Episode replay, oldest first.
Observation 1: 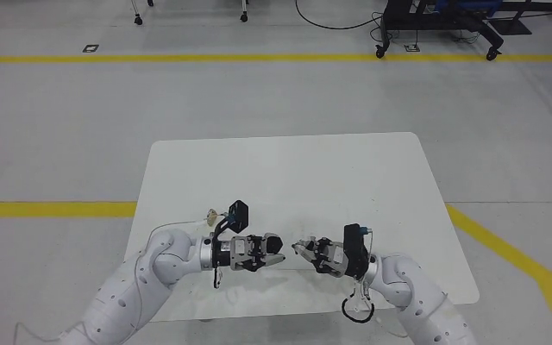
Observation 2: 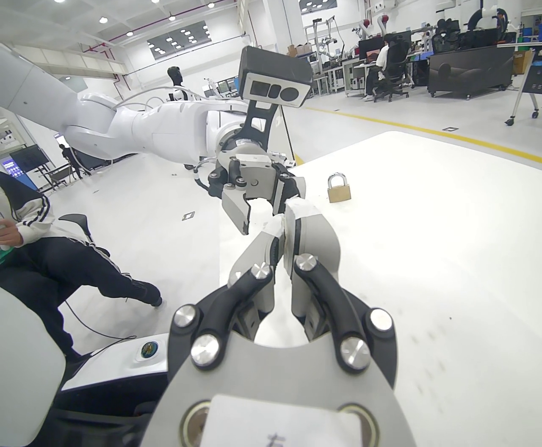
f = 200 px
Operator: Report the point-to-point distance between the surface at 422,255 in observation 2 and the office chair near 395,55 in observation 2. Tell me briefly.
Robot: ~5.1 m
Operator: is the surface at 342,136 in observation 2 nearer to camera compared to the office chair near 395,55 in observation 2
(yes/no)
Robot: yes
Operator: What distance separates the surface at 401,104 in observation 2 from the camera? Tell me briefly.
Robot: It's 3.5 m away.
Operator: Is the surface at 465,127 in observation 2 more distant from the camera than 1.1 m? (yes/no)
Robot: yes
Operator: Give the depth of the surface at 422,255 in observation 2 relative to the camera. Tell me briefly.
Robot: The depth is 0.3 m.
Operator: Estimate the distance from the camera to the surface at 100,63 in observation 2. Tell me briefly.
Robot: Approximately 4.8 m.
